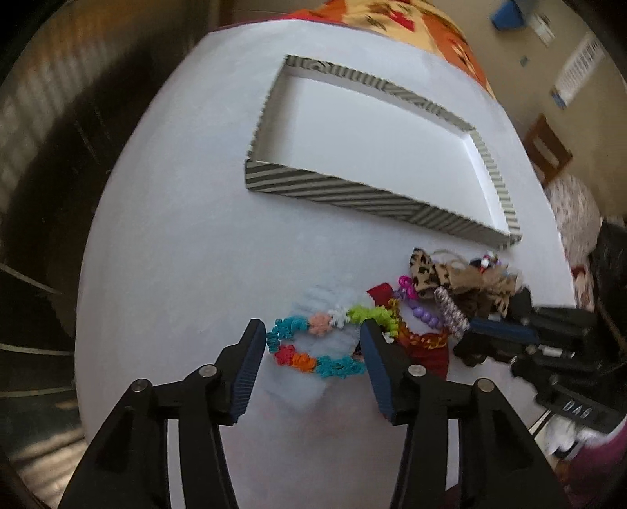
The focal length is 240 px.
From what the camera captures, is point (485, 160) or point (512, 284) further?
point (485, 160)

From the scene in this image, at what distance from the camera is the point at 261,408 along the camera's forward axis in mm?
138

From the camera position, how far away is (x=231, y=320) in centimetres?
15.3

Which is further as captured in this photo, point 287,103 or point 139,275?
point 287,103

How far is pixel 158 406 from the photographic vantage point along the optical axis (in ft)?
0.20

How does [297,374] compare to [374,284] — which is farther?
[374,284]

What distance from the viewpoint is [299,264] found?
17.9cm

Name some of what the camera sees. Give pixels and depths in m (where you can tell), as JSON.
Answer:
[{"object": "white bench", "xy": [165, 219], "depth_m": 0.161}, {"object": "pale fluffy scrunchie", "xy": [325, 302], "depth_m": 0.135}, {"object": "rainbow loom bracelet", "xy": [314, 341]}]

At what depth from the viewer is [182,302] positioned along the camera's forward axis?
5.81 inches

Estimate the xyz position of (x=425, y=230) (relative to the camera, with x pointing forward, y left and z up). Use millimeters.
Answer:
(224, -113, 33)

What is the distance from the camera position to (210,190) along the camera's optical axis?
17.9cm

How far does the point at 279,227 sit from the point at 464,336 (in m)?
0.15

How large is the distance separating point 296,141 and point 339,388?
8.78 inches

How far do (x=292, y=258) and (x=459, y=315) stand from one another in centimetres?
12.9

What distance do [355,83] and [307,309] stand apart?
32.3 centimetres

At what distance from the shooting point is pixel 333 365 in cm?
12.1

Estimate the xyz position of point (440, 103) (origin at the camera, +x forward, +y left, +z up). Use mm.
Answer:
(350, -249, 315)

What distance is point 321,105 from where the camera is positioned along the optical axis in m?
0.25
